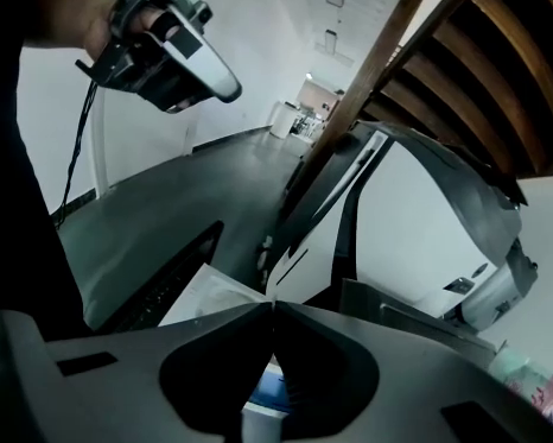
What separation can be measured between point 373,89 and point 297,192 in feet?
3.460

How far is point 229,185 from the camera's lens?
1709 mm

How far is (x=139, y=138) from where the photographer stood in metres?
1.109

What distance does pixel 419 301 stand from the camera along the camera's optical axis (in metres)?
0.354

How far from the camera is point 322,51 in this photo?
9.940 ft

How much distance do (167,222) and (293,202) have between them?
1.097 m

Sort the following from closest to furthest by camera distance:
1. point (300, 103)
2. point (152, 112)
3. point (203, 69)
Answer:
point (203, 69)
point (152, 112)
point (300, 103)

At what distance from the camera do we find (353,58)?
2.878 m

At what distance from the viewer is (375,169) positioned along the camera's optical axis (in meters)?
0.435

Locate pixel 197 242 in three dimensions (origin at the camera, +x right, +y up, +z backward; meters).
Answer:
(-0.077, -0.021, -0.166)

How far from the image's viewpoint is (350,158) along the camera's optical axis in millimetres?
565

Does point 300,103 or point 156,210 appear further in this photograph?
point 300,103

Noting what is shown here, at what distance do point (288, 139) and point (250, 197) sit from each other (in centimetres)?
304.6

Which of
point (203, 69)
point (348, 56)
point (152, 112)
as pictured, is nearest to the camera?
point (203, 69)

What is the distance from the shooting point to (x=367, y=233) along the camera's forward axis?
41.7cm

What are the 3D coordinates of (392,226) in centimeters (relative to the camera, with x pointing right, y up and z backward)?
(26.1, -1.2, -36.5)

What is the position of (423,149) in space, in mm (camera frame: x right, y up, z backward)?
(338, 163, -327)

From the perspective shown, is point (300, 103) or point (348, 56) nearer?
point (348, 56)

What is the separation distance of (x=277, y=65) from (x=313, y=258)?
3194 mm

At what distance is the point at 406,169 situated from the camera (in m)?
0.345

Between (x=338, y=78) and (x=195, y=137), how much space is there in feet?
12.477

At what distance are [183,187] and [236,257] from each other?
0.800m

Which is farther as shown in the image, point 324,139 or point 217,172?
point 217,172
